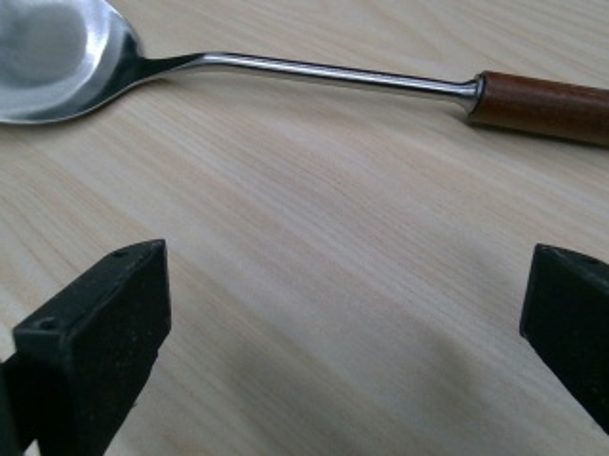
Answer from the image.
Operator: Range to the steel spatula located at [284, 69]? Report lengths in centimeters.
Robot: 15.6 cm
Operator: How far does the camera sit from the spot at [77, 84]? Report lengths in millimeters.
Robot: 165 mm
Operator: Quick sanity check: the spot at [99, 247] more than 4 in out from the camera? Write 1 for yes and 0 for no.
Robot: 1
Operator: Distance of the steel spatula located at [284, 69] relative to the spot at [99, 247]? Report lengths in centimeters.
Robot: 9.2 cm
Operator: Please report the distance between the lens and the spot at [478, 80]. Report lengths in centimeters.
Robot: 14.2 cm
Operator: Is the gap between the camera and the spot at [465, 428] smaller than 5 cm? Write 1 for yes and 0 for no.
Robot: 0
